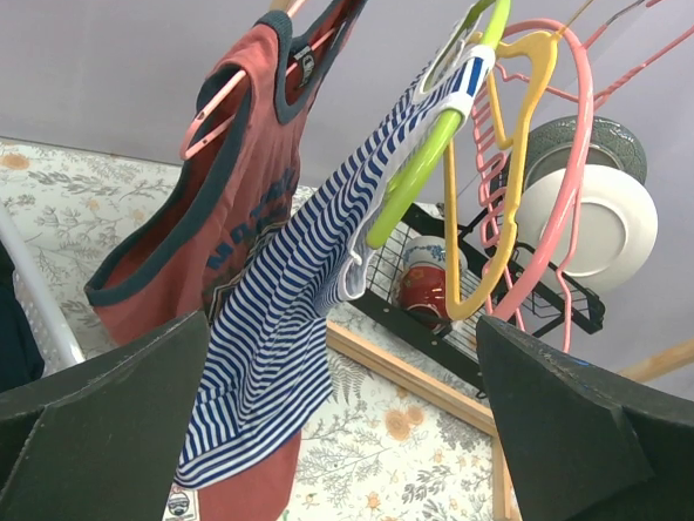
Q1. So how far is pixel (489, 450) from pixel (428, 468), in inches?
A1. around 5.4 in

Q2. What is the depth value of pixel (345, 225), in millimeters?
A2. around 334 mm

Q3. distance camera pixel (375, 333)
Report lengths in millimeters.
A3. around 746 mm

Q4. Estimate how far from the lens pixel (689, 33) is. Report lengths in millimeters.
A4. around 717 mm

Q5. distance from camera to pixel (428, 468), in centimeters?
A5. around 64.2 cm

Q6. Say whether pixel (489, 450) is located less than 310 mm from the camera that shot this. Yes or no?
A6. no

